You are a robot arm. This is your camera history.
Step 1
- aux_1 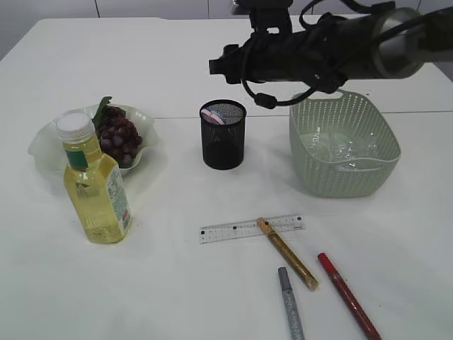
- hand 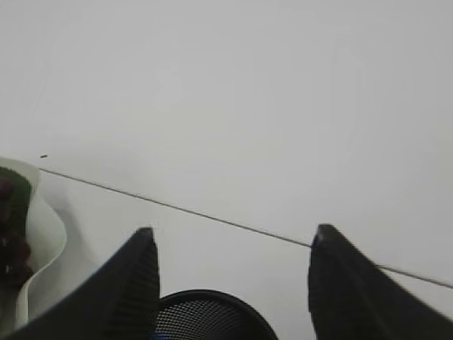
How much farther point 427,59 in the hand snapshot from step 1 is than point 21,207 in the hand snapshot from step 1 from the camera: 4.1 inches.
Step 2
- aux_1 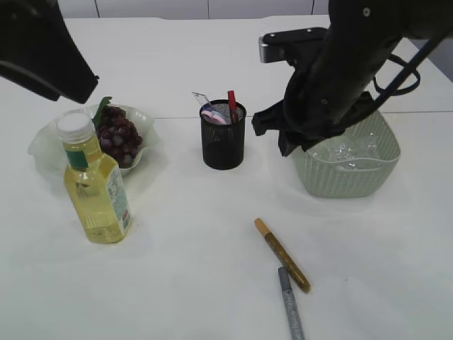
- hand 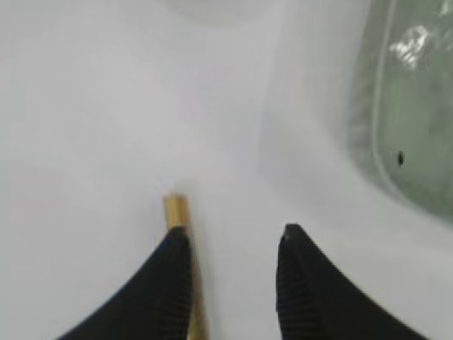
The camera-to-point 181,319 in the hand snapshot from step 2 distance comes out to 4.0 inches.
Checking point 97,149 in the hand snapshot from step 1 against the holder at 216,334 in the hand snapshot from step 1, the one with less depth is the holder at 216,334 in the hand snapshot from step 1.
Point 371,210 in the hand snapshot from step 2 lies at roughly 10.3 inches from the camera.
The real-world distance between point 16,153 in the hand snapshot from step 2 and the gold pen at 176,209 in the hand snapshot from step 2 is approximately 4.3 inches.
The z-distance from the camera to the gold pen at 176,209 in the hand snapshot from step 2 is 10.1 inches.
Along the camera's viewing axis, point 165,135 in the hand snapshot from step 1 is 16.7 inches out.
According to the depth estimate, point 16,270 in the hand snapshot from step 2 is 10.8 inches from the camera.
